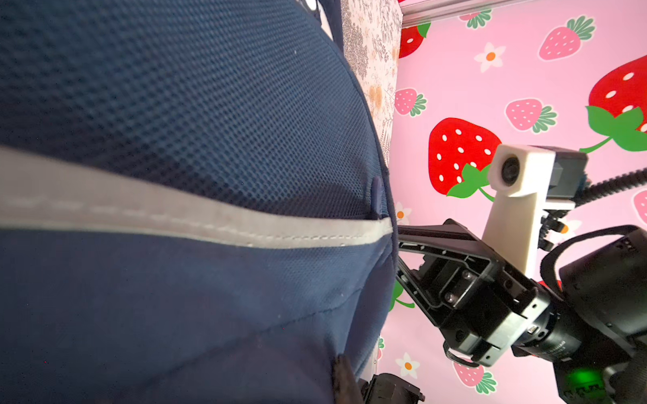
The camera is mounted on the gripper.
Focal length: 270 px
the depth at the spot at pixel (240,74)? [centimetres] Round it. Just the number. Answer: 6
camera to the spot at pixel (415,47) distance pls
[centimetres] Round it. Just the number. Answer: 72
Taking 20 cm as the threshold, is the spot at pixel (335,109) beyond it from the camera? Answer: No.
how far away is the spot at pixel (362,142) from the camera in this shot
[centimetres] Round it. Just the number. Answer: 11
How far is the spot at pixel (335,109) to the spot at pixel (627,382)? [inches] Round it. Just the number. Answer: 9
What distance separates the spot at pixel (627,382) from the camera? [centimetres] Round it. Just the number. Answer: 16
